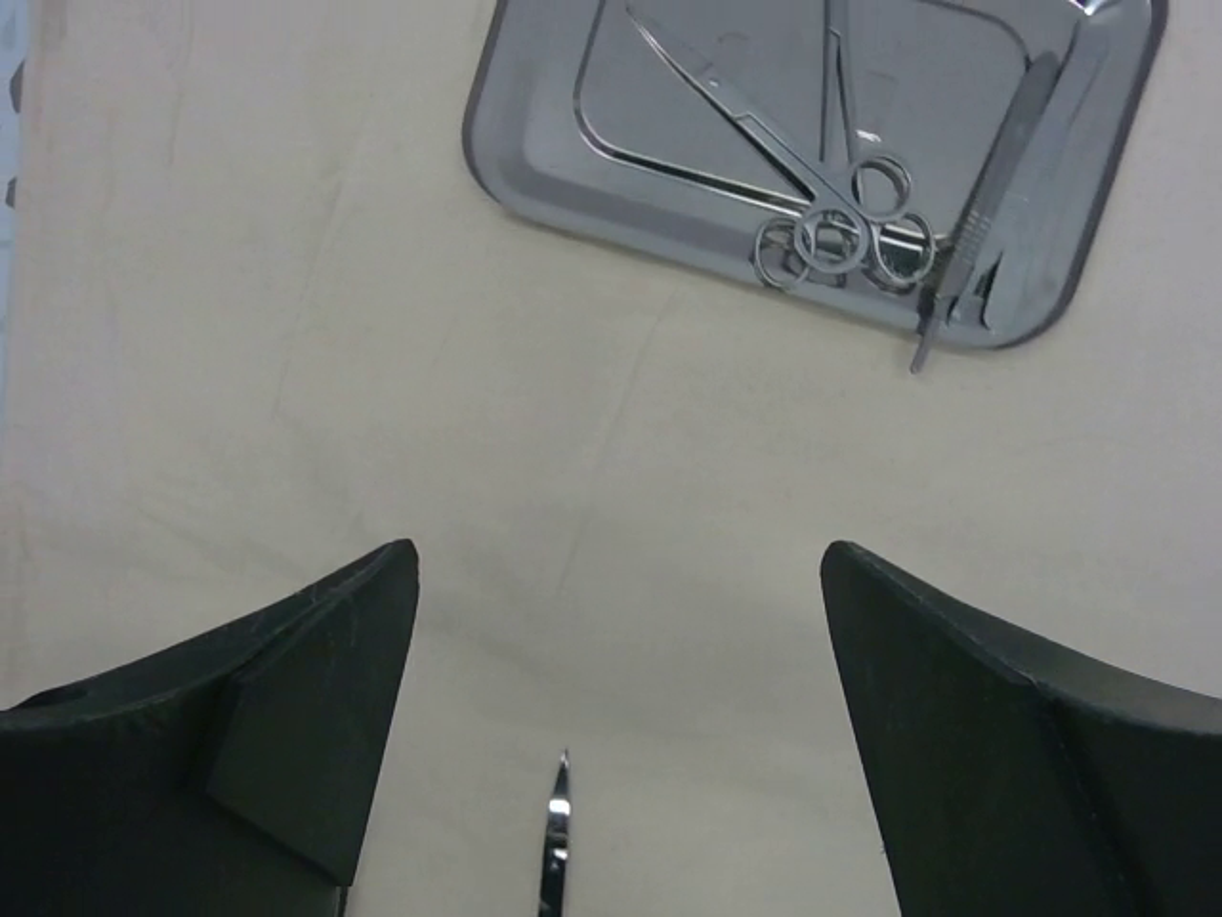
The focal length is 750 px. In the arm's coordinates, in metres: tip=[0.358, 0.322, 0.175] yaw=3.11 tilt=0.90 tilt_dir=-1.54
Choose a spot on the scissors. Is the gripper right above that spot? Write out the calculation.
Scissors: pixel (833, 237)
Spot straight below the gripper: (654, 523)
Gap right in the image ~ 0.071 m
Gap up in the image ~ 0.111 m
Image right, in the arm's axes = (cos(yaw), sin(yaw)) = (cos(3.11), sin(3.11)) = (-1.000, 0.032)
Image up, in the arm's axes = (-sin(yaw), cos(yaw)) = (-0.032, -1.000)
Move = gap right * image right + gap up * image up = 0.071 * (-1.000, 0.032) + 0.111 * (-0.032, -1.000) = (-0.075, -0.109) m
Goal = tip + move = (0.358, 0.322) + (-0.075, -0.109) = (0.283, 0.213) m
Length of the move = sqrt((-0.075)**2 + (-0.109)**2) = 0.132 m
Lined up (within 0.02 m)? 0.132 >= 0.02, so no
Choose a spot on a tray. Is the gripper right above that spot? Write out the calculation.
Tray: pixel (587, 138)
Spot straight below the gripper: (654, 523)
Gap right in the image ~ -0.026 m
Gap up in the image ~ 0.153 m
Image right, in the arm's axes = (cos(yaw), sin(yaw)) = (cos(3.11), sin(3.11)) = (-1.000, 0.032)
Image up, in the arm's axes = (-sin(yaw), cos(yaw)) = (-0.032, -1.000)
Move = gap right * image right + gap up * image up = -0.026 * (-1.000, 0.032) + 0.153 * (-0.032, -1.000) = (0.021, -0.154) m
Goal = tip + move = (0.358, 0.322) + (0.021, -0.154) = (0.379, 0.168) m
Length of the move = sqrt(0.021**2 + (-0.154)**2) = 0.155 m
Lined up (within 0.02 m)? 0.155 >= 0.02, so no
